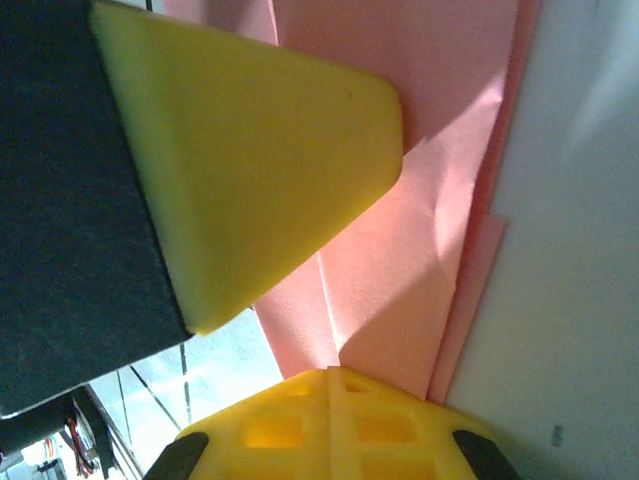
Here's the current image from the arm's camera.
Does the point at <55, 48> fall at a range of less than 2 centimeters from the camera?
no
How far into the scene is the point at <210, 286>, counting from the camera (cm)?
4.5 centimeters
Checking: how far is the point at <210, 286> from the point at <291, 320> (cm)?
5.9 centimeters
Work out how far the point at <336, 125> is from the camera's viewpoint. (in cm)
5.0 centimeters
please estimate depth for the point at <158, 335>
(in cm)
4.8 centimeters
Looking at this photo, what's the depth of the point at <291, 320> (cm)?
10.1 centimeters
